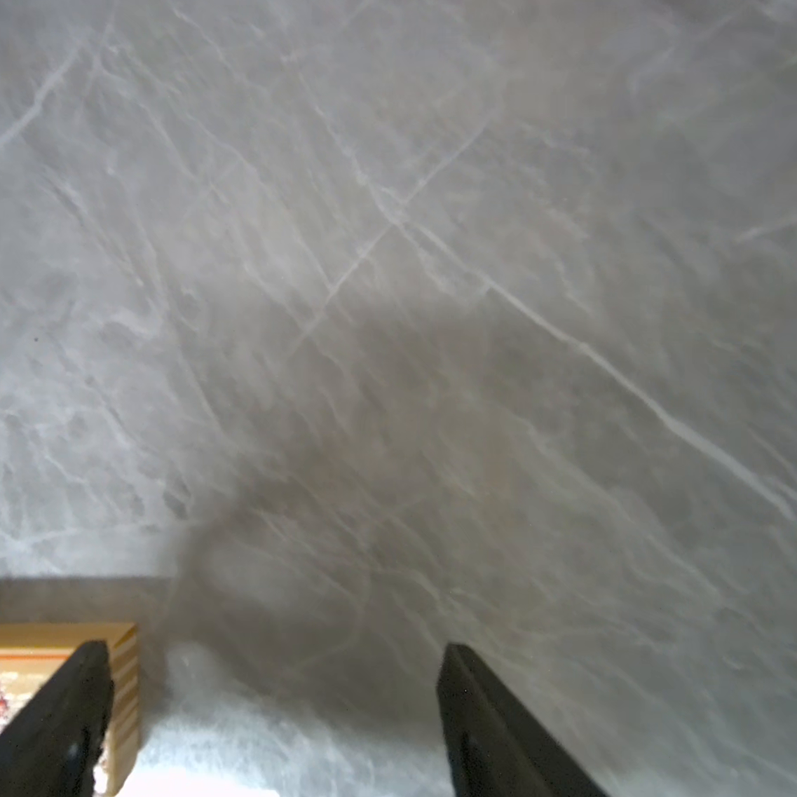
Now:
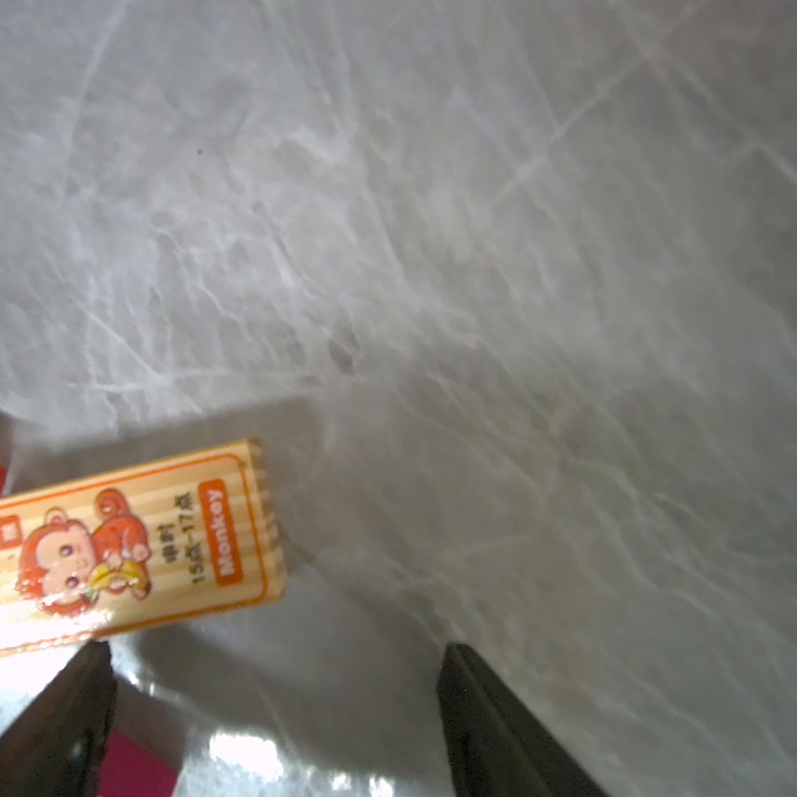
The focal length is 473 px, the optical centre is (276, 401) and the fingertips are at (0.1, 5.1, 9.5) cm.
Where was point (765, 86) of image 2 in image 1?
[488, 237]
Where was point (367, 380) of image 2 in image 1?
[200, 522]
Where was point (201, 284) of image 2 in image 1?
[47, 455]
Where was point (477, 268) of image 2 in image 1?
[280, 413]
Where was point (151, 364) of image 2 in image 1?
[10, 532]
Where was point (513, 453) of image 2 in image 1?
[330, 569]
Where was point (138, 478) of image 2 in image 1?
[10, 658]
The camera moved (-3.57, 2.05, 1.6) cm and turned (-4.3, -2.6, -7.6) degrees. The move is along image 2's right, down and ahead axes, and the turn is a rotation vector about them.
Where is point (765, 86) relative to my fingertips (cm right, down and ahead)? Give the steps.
Same point in image 1: (488, 237)
Lens distortion: small
With the camera's turn undone = (488, 237) rotated by (4.3, 2.6, 7.6) degrees = (544, 225)
Disparity in x = 544 - 765 = -221 px
Pixels from centre = 544 - 276 = 268 px
Depth = (focal length * move right - pixels from centre * move ahead) / disparity = (473 * (-3.57) - 268 * 1.6) / (-221) = (-1688.61 - 428.8) / (-221) = -2117.41 / (-221) = 9.6 cm
Right of the camera ~ 10.0 cm
Down from the camera ~ -6.0 cm
Offset = (right, down, depth) - fingertips = (10.0, -6.0, 9.6) - (0.1, 5.1, 9.5) = (9.9, -11.1, 0.1) cm
Would the fingertips close on that exact spot? no
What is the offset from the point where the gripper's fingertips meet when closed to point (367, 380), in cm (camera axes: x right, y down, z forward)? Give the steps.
Same point in image 1: (200, 522)
Lens distortion: small
With the camera's turn undone = (200, 522) rotated by (4.3, 2.6, 7.6) degrees = (210, 475)
Disparity in x = 210 - 367 = -157 px
Pixels from centre = 210 - 276 = -66 px
Depth = (focal length * move right - pixels from centre * move ahead) / disparity = (473 * (-3.57) - (-66) * 1.6) / (-157) = (-1688.61 - (-105.6)) / (-157) = -1583.01 / (-157) = 10.1 cm
Right of the camera = (x - centre x) * depth / focal length = (367 - 276) * 10.1 / 473 = 1.9 cm
Down from the camera = (y - centre y) * depth / focal length = (380 - 401) * 10.1 / 473 = -0.4 cm
Offset = (right, down, depth) - fingertips = (1.9, -0.4, 10.1) - (0.1, 5.1, 9.5) = (1.8, -5.5, 0.6) cm
Would the fingertips close on that exact spot? no
